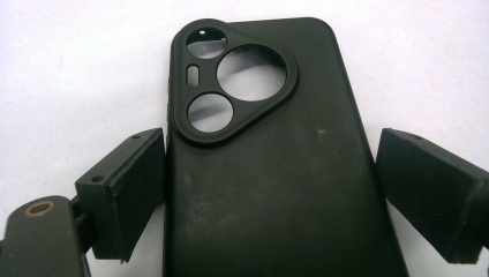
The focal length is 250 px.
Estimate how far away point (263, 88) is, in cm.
11.6
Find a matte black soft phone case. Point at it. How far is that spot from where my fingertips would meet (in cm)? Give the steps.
Where the fingertips would meet: pixel (267, 152), depth ≈ 11.2 cm
Matte black soft phone case: pixel (277, 208), depth ≈ 8.3 cm
Ahead = object depth − fingertip depth = 8.3 − 11.2 = -2.9 cm
Right of the fingertips ≈ 0.1 cm
Down from the fingertips ≈ 1.7 cm
Distance = √(ahead² + right² + down²) = √((-2.9)² + 0.1² + 1.7²) = 3.4 cm
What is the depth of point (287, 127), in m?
0.094
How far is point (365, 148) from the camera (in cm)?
9.1
